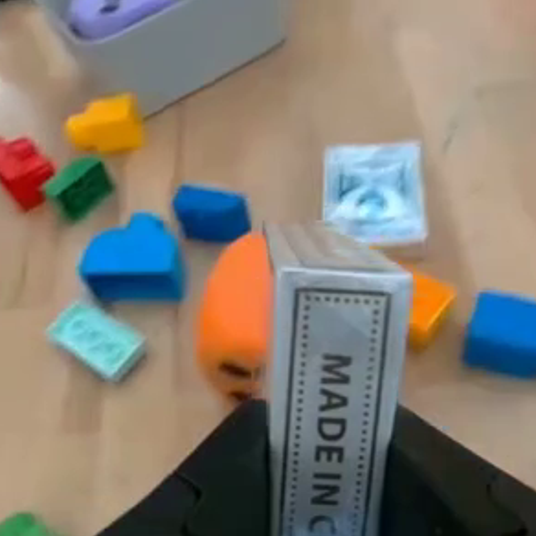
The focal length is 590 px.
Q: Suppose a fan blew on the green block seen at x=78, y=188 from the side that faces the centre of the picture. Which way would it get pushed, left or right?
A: left
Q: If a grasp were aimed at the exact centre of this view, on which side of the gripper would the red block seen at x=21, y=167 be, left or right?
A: left
